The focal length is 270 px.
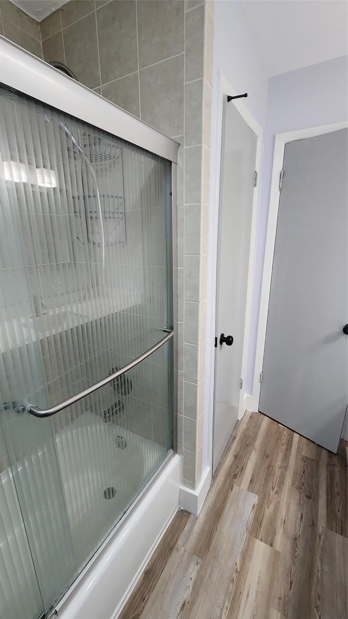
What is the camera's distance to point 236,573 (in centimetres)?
118

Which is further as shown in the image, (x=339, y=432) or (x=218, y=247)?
(x=339, y=432)

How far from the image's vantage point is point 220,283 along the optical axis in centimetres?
130

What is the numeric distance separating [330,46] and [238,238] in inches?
40.7

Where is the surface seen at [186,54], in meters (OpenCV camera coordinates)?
(0.04, -0.87, 0.92)

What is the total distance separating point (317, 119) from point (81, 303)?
1724 mm

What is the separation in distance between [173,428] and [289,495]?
2.70 feet

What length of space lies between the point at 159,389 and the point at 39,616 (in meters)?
0.76

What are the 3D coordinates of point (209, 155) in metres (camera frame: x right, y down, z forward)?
(0.14, -0.59, 1.04)

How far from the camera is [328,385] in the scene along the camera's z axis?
177cm

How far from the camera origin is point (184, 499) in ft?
4.66

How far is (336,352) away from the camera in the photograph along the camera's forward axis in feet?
5.57

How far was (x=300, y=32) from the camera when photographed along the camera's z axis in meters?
1.28

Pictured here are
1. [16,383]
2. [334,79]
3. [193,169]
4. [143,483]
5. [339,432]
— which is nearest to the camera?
[16,383]

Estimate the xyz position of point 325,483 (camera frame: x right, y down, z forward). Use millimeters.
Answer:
(895, 1026, 1593)

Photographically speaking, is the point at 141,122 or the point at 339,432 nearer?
the point at 141,122

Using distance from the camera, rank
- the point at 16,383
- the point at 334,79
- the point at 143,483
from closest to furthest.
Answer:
the point at 16,383
the point at 143,483
the point at 334,79

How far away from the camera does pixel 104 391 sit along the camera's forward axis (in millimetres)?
912

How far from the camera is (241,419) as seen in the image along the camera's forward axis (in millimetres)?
2127

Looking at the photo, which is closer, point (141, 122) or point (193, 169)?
point (141, 122)

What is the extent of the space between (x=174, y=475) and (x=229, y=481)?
49 centimetres

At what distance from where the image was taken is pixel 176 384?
1271 mm

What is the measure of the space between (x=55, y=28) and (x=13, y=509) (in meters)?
1.86
